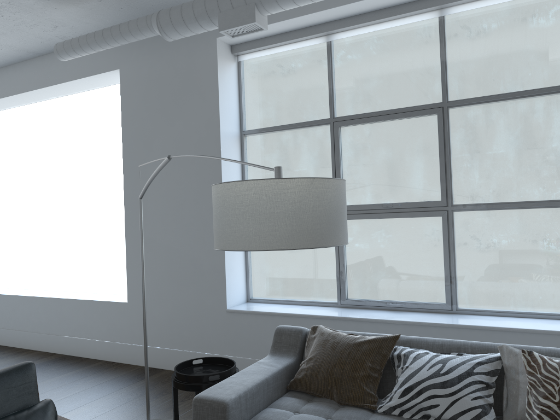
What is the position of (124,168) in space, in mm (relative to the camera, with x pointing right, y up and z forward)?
(-1514, 407, 4719)

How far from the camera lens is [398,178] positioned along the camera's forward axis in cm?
1817

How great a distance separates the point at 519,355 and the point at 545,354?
0.16 m

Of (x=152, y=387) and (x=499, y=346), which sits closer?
(x=499, y=346)

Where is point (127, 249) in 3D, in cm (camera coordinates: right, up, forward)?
(-148, -38, 470)

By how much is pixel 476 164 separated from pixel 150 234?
1644 centimetres

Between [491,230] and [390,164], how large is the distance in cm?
493

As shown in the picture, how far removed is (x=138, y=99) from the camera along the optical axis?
4628mm

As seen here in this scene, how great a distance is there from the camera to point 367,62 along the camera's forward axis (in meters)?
18.7

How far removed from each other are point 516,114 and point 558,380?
757 inches

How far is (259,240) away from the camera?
1.36 metres

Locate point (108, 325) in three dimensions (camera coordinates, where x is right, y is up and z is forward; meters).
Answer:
(-1.71, -1.15, 4.83)

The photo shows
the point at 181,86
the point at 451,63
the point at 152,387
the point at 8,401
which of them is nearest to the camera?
the point at 8,401

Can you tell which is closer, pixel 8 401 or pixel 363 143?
pixel 8 401

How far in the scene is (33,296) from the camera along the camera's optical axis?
5.39 meters

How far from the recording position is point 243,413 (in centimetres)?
230

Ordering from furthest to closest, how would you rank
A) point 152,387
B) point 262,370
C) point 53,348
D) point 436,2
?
point 53,348, point 152,387, point 436,2, point 262,370

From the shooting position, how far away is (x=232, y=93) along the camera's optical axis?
4.38 meters

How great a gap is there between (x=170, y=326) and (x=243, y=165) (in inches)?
64.1

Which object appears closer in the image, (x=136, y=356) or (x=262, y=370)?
(x=262, y=370)

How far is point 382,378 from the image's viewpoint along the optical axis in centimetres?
257

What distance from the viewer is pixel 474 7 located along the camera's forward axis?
3487 millimetres

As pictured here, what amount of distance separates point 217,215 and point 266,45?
10.2ft
